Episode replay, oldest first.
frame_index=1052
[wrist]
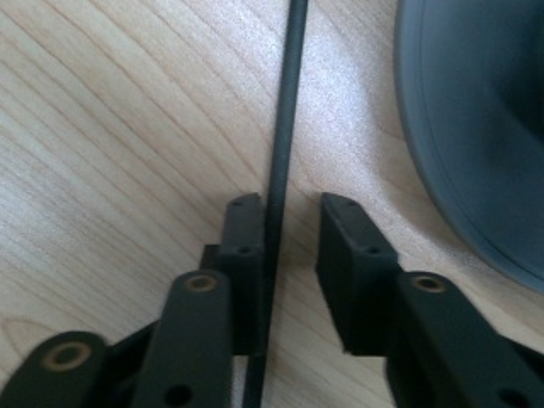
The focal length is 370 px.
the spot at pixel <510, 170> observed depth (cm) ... 11.0
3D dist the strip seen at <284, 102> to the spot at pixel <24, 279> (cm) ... 9.4
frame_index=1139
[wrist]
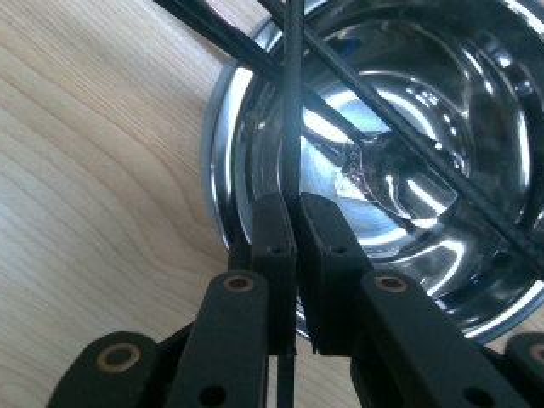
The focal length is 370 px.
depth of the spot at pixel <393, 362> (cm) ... 5.7
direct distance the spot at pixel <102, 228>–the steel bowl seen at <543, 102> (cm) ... 18.6
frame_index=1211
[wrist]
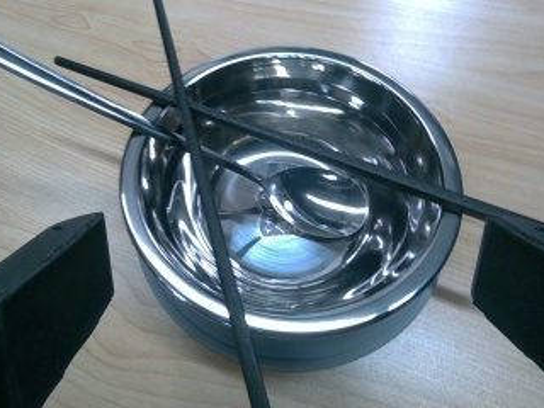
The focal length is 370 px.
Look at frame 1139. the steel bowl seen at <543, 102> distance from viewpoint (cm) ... 13.8
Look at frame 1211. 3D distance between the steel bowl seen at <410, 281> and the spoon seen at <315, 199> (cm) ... 6.2
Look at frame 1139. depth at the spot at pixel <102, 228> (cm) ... 16.7
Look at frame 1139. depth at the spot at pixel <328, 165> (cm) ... 16.8
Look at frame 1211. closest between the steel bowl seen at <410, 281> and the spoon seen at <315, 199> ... steel bowl
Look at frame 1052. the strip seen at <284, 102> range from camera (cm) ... 10.5
